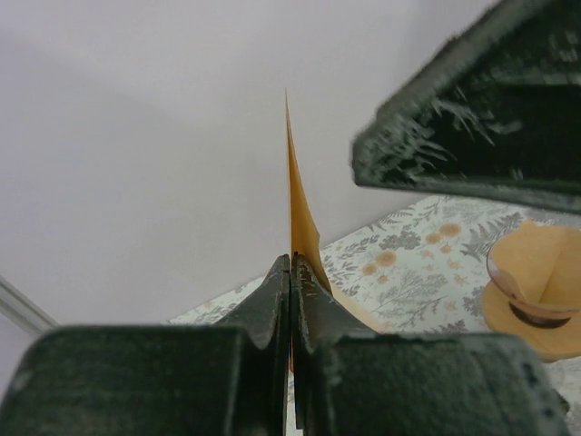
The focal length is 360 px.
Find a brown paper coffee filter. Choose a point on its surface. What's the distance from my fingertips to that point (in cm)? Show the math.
Where the fingertips would meet: at (291, 266), depth ≈ 14.9 cm
Brown paper coffee filter: at (533, 263), depth ≈ 39.8 cm
Forward = object depth - fingertip depth = 39.8 - 14.9 = 24.9 cm
Right of the fingertips ≈ 27.0 cm
Down from the fingertips ≈ 3.1 cm
Straight-line distance = sqrt(forward^2 + right^2 + down^2) = sqrt(24.9^2 + 27.0^2 + 3.1^2) = 36.9 cm
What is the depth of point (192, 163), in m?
0.62
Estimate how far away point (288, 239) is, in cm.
77.4
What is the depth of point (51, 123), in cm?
51.9
